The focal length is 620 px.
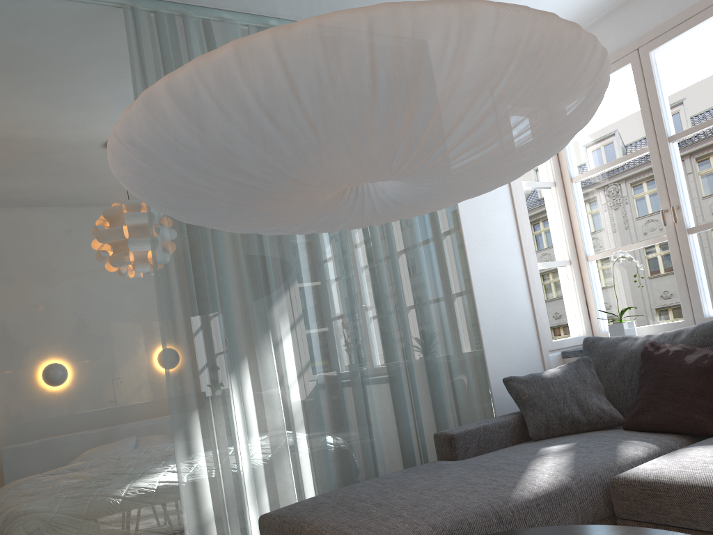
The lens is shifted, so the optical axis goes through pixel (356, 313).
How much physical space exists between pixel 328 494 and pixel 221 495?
0.49 m

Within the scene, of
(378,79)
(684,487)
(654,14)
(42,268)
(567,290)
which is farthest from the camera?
(567,290)

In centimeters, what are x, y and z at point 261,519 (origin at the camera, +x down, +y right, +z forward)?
(85, -39, 254)

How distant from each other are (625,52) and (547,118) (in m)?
2.54

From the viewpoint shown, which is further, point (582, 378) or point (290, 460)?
point (582, 378)

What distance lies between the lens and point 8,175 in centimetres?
247

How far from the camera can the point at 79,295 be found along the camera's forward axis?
2.53 meters

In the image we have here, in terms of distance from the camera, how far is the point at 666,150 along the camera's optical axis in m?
3.48

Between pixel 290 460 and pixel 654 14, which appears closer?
pixel 290 460

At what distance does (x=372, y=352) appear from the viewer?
10.5ft

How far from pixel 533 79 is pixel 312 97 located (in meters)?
0.51

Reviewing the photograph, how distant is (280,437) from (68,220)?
4.32ft

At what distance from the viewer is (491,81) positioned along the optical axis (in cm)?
135

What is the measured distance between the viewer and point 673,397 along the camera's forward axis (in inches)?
105

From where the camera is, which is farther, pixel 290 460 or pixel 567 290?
pixel 567 290

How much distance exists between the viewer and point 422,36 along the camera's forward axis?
4.01ft

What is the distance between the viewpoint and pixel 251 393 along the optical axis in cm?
283

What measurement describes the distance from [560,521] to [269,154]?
156 centimetres

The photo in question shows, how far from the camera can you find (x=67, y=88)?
8.63ft

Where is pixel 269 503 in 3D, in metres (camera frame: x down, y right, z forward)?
(0.86, -0.39, 2.80)

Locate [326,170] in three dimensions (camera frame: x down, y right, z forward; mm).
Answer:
(-361, -75, 1551)

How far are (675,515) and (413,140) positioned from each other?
1.50 metres

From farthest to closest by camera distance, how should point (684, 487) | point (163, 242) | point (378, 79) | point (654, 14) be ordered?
point (654, 14) > point (163, 242) > point (684, 487) > point (378, 79)
